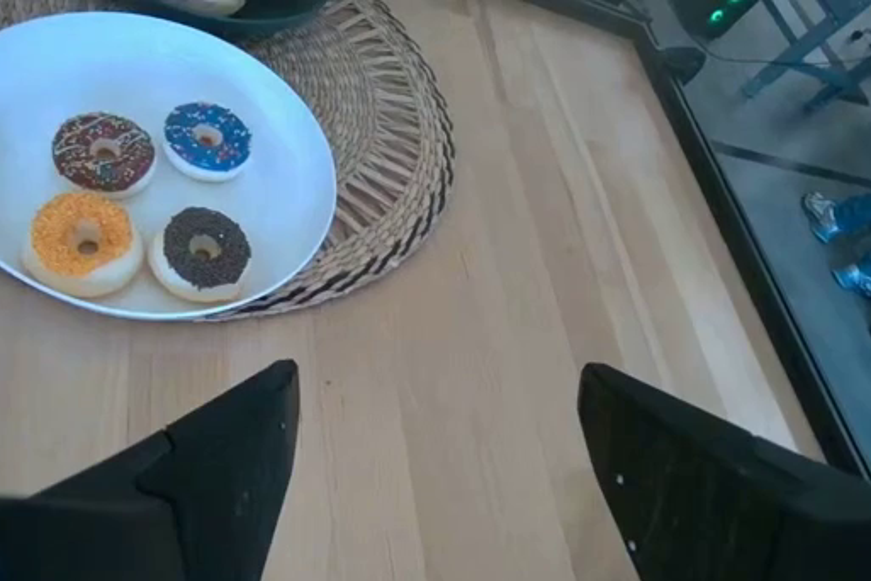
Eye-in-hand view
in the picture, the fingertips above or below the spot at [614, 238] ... Below.
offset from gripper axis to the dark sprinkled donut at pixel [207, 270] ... 102 millimetres to the left / 25 millimetres down.
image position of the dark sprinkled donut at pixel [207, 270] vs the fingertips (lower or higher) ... Higher.
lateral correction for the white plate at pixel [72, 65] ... 191 millimetres to the left.
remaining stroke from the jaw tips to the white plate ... 238 millimetres.
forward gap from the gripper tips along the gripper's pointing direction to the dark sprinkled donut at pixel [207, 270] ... 165 millimetres.
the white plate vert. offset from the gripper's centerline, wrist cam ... 74 millimetres up.
